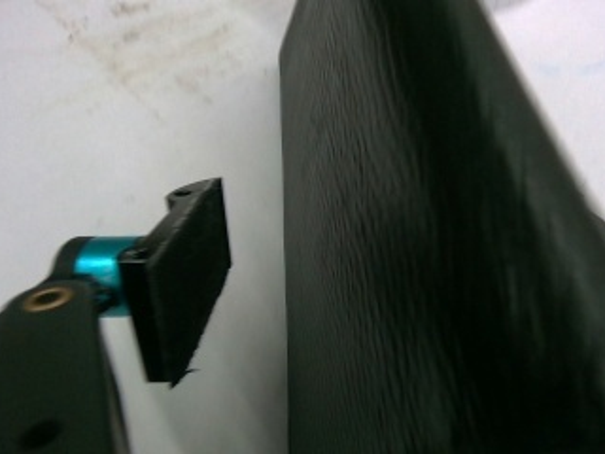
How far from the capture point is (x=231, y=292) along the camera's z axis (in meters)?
0.138

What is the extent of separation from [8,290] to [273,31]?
172 mm

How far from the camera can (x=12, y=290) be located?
0.144 meters

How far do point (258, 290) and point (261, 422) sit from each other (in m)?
0.041

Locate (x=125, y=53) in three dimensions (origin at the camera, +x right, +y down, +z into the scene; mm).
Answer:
(-91, -90, 220)

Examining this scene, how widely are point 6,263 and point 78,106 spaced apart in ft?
0.272

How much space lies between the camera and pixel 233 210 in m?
0.157

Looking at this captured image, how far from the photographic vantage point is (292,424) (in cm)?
11.8

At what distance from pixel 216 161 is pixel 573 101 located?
0.532 feet

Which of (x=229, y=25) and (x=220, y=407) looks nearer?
(x=220, y=407)

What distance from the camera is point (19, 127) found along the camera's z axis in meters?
0.192

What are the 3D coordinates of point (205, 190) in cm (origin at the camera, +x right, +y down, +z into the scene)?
(-2.5, -1.0, 10.8)

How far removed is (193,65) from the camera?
21.0cm

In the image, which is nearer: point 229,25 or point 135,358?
point 135,358

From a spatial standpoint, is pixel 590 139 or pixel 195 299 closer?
pixel 195 299

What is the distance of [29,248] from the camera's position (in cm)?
15.3

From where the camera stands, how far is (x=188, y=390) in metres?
0.120
